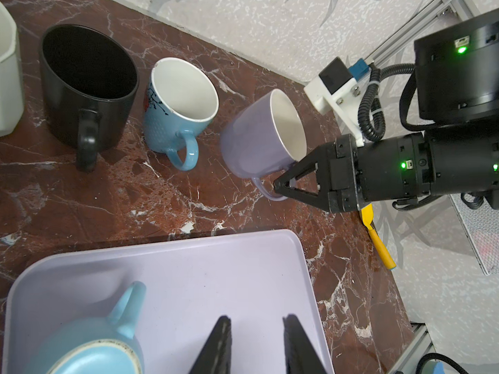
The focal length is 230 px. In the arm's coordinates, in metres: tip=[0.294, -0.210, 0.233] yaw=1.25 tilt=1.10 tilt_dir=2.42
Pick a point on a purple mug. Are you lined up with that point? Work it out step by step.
Purple mug: at (262, 139)
Going straight down, the gripper lands at: (132, 333)
Offset right in the image ≈ 0.062 m
Offset up in the image ≈ 0.177 m
Image right, in the arm's axes = (cos(yaw), sin(yaw)) = (cos(1.25), sin(1.25)) = (0.315, 0.949)
Image up, in the arm's axes = (-sin(yaw), cos(yaw)) = (-0.949, 0.315)
Move = offset right × image right + offset up × image up = 0.062 × (0.315, 0.949) + 0.177 × (-0.949, 0.315) = (-0.148, 0.115) m
Goal = tip + move = (0.294, -0.210) + (-0.148, 0.115) = (0.146, -0.095) m
Distance to move = √((-0.148)² + 0.115²) = 0.187 m
Lined up (within 0.02 m)? 0.187 ≥ 0.02, so no
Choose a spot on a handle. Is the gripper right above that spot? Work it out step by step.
Handle: at (122, 318)
Going straight down, the gripper lands at: (132, 333)
Offset right in the image ≈ -0.027 m
Offset up in the image ≈ 0.009 m
Image right, in the arm's axes = (cos(yaw), sin(yaw)) = (cos(1.25), sin(1.25)) = (0.315, 0.949)
Image up, in the arm's axes = (-sin(yaw), cos(yaw)) = (-0.949, 0.315)
Move = offset right × image right + offset up × image up = -0.027 × (0.315, 0.949) + 0.009 × (-0.949, 0.315) = (-0.017, -0.023) m
Goal = tip + move = (0.294, -0.210) + (-0.017, -0.023) = (0.277, -0.233) m
Distance to move = √((-0.017)² + (-0.023)²) = 0.029 m
Lined up (within 0.02 m)? 0.029 ≥ 0.02, so no
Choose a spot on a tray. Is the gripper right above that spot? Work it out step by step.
Tray: at (242, 276)
Going straight down, the gripper lands at: (132, 333)
Offset right in the image ≈ 0.136 m
Offset up in the image ≈ 0.068 m
Image right, in the arm's axes = (cos(yaw), sin(yaw)) = (cos(1.25), sin(1.25)) = (0.315, 0.949)
Image up, in the arm's axes = (-sin(yaw), cos(yaw)) = (-0.949, 0.315)
Move = offset right × image right + offset up × image up = 0.136 × (0.315, 0.949) + 0.068 × (-0.949, 0.315) = (-0.022, 0.150) m
Goal = tip + move = (0.294, -0.210) + (-0.022, 0.150) = (0.272, -0.060) m
Distance to move = √((-0.022)² + 0.150²) = 0.152 m
Lined up (within 0.02 m)? 0.152 ≥ 0.02, so no
